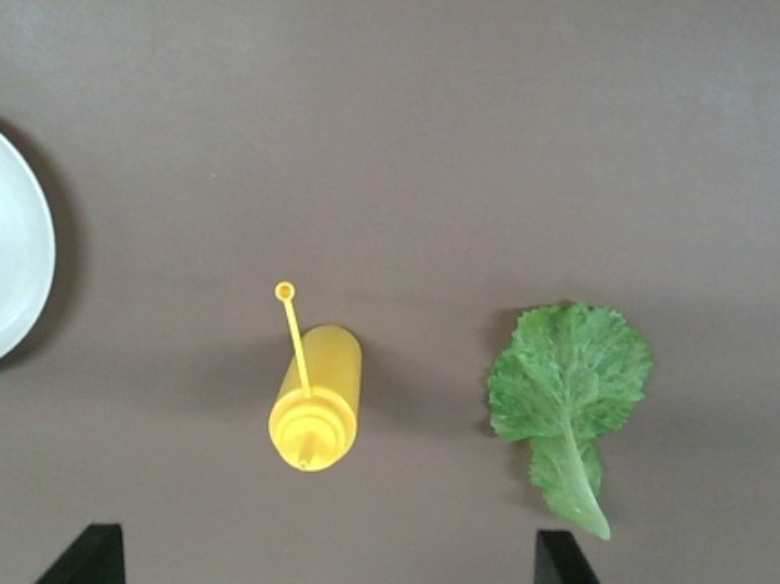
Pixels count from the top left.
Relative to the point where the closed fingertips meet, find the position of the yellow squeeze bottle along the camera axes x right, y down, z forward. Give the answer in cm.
(-2.5, 0.1, 21.2)
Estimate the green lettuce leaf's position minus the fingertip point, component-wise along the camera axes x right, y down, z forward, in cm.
(14.4, 0.2, 34.0)
